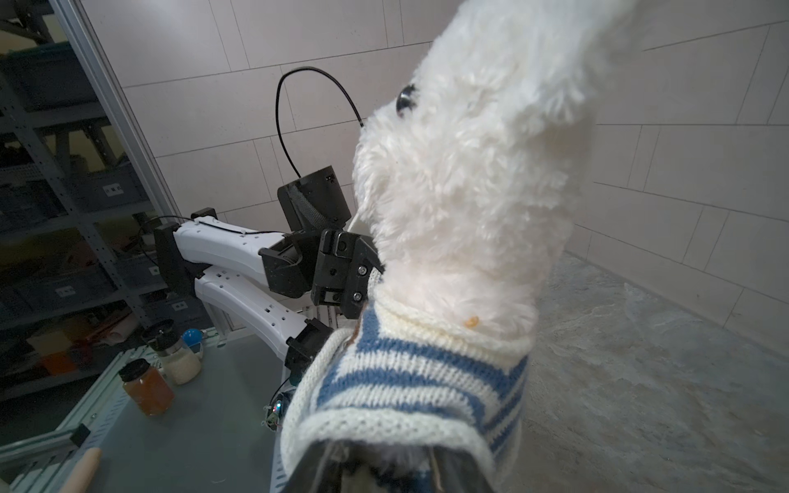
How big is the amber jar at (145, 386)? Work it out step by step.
Physical span ≈ 11.2 cm
Endpoints: (127, 364), (165, 410)
Span in pixels = √((165 - 127)² + (410 - 364)²) = 60 px
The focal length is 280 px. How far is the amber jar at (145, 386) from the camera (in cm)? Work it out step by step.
Distance from the camera = focal length · physical span / span in pixels = 280 · 11.2 / 60 = 52.3 cm
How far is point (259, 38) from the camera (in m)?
0.56
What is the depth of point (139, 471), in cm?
46.4
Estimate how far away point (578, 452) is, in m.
0.39
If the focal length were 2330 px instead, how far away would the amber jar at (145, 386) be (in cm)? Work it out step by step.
Distance from the camera = focal length · physical span / span in pixels = 2330 · 11.2 / 60 = 434.9 cm
